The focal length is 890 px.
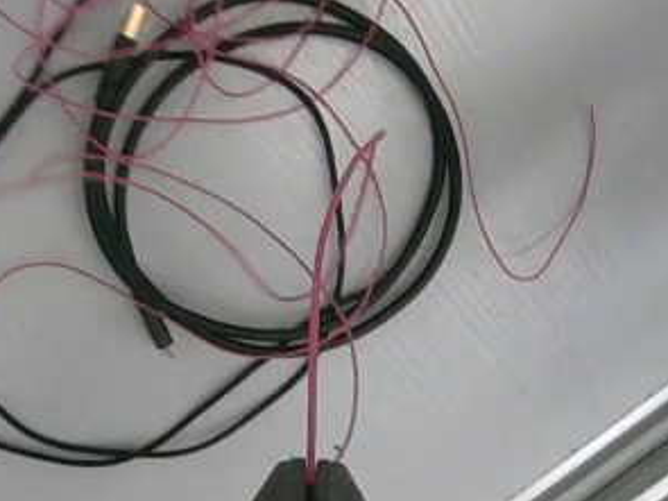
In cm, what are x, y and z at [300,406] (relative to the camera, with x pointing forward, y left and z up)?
(39.7, 1.5, -7.1)

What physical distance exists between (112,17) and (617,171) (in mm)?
222

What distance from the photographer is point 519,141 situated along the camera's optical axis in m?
0.391

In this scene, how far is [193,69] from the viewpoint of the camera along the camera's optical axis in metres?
0.366

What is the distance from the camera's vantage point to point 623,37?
1.279ft

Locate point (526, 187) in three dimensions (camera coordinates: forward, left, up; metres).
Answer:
(0.395, -0.084, 0.027)

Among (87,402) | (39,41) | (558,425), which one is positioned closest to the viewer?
(39,41)

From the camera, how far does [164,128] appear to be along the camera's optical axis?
37.0 centimetres

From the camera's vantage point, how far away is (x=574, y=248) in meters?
0.403

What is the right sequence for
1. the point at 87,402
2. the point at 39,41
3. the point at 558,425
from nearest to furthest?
the point at 39,41
the point at 87,402
the point at 558,425

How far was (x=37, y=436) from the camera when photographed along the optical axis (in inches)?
15.05

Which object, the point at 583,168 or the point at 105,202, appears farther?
the point at 583,168

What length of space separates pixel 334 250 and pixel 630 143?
0.138 m

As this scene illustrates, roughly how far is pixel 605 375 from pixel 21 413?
0.878 feet

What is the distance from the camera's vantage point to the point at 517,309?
404mm

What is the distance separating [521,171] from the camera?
393 mm

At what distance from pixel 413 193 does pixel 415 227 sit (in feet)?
0.047

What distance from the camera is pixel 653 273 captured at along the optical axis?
410mm

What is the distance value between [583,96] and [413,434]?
16.6 centimetres

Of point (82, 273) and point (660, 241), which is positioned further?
point (660, 241)

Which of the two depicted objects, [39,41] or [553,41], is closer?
[39,41]

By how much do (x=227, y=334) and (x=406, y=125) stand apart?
115mm

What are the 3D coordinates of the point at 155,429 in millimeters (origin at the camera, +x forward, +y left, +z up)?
(391, 80, -80)
